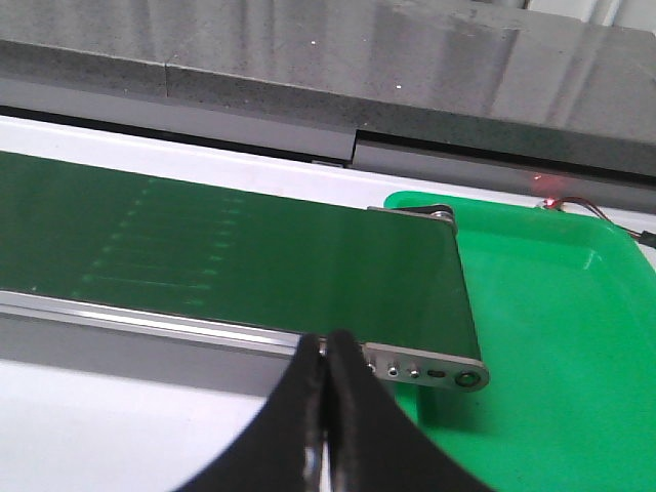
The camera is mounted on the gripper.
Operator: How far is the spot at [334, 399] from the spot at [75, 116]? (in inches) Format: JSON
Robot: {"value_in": 24.9}
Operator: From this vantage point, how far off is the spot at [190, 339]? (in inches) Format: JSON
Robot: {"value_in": 12.8}
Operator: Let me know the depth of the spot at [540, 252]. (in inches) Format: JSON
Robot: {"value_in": 21.2}
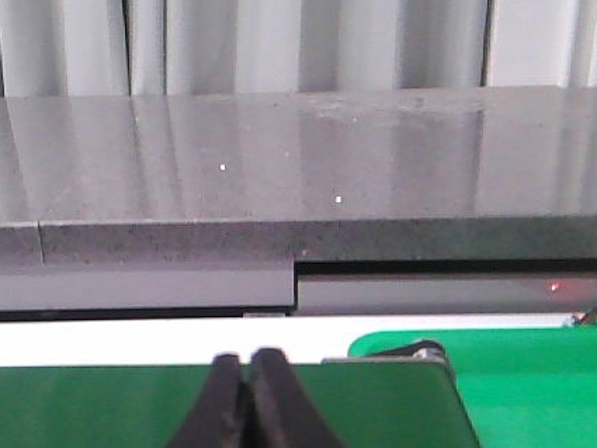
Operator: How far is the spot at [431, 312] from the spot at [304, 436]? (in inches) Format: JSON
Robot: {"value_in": 22.5}
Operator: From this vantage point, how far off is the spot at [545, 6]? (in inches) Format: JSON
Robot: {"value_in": 44.4}
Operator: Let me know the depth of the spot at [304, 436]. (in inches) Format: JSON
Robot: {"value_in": 3.4}
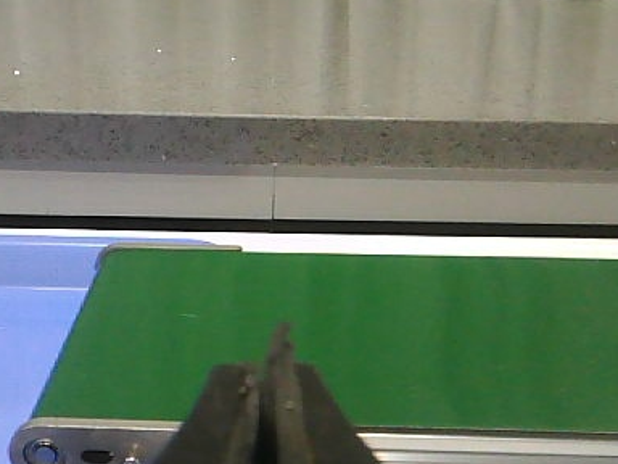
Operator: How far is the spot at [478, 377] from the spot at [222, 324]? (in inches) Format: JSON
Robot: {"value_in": 4.6}
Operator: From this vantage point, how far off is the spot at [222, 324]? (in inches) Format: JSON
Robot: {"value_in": 14.5}
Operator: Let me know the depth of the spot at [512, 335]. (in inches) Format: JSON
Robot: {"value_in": 14.6}
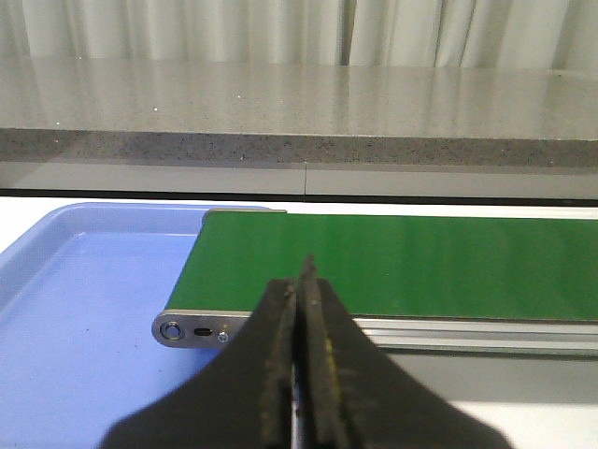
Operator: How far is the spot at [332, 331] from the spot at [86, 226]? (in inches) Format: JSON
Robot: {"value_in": 19.9}
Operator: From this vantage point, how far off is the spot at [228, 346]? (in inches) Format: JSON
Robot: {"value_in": 3.3}
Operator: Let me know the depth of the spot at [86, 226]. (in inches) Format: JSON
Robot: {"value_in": 20.8}
